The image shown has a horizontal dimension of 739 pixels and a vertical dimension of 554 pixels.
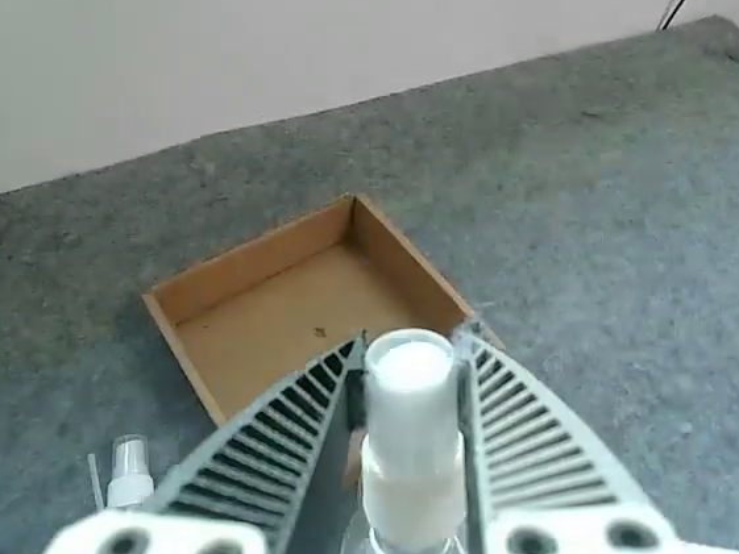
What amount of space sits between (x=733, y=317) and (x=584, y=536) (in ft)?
1.30

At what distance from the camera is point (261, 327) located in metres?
0.38

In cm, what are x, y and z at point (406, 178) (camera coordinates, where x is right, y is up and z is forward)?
(2.9, 7.9, 47.2)

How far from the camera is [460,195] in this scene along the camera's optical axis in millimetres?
463

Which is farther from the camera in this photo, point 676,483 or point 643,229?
point 643,229

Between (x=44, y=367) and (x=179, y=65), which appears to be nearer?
(x=44, y=367)

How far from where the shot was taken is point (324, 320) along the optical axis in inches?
15.28

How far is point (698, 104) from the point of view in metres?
0.55

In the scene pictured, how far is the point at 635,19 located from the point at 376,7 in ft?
1.00

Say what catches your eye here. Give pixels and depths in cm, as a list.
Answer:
- box [232,286]: 38.8 cm

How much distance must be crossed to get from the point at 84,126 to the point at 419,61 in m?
0.28

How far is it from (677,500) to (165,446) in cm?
28.5

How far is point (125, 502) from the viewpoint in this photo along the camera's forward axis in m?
0.30

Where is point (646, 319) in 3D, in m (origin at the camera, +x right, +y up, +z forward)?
(0.187, -0.029, 0.399)

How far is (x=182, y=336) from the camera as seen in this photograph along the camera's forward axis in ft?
1.24

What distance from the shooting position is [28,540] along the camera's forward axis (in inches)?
12.07

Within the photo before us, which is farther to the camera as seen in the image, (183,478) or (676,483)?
(676,483)

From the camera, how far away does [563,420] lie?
0.10 m
